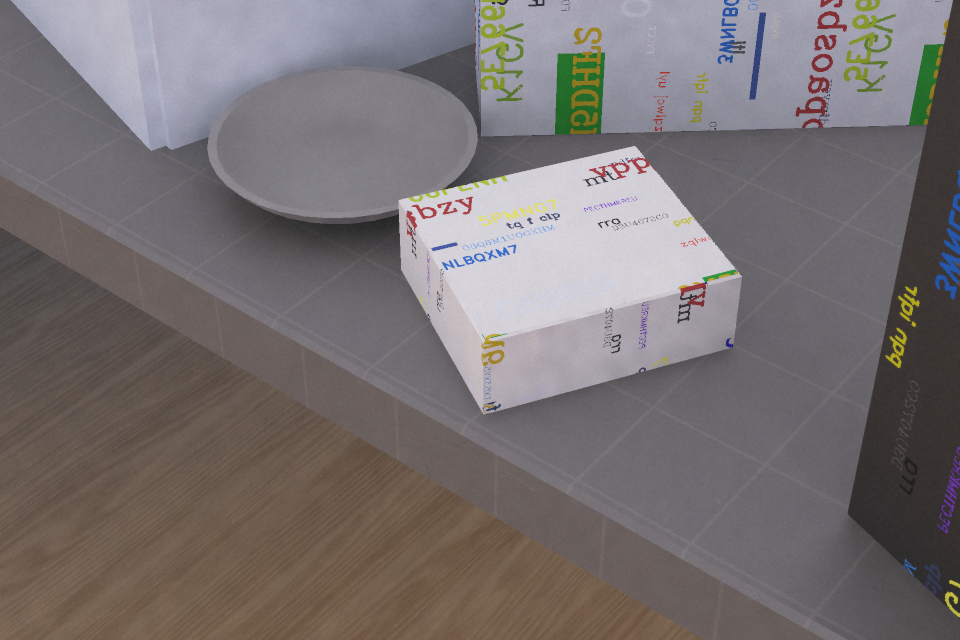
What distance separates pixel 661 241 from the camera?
1.627 feet

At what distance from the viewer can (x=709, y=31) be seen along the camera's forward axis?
56.5 cm

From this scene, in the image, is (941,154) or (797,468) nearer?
(941,154)

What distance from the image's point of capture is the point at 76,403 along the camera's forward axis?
1.378 meters

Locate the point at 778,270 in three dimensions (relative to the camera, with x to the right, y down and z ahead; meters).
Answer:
(0.095, -0.016, 0.532)

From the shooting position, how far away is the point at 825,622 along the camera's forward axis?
1.386 feet

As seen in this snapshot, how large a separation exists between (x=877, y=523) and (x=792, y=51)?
19.7cm

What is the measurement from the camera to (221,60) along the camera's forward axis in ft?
1.887

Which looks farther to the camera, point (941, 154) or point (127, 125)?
point (127, 125)

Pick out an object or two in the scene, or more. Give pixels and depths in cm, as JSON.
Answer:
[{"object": "box", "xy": [566, 277], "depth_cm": 48.3}]

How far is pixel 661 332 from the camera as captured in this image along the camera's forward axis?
19.14 inches

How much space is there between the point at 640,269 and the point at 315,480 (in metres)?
0.855

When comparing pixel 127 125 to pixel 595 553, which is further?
pixel 127 125

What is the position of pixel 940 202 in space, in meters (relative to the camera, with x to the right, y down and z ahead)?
(0.103, -0.026, 0.374)

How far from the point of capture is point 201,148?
1.917 ft

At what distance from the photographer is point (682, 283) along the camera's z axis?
18.92 inches

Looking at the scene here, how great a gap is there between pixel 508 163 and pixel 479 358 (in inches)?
4.96

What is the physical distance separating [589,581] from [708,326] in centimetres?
76.3
